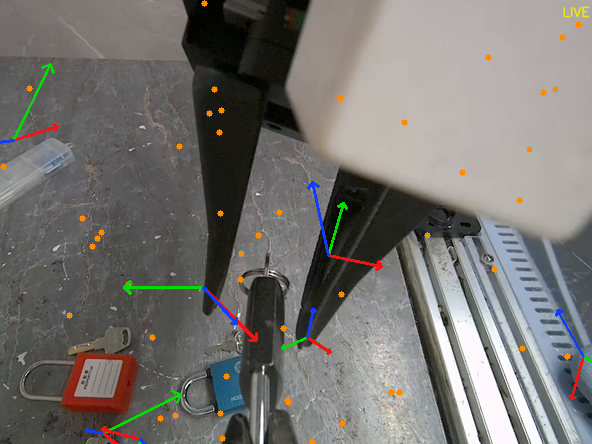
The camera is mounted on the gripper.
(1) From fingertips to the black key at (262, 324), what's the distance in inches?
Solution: approximately 1.2 inches
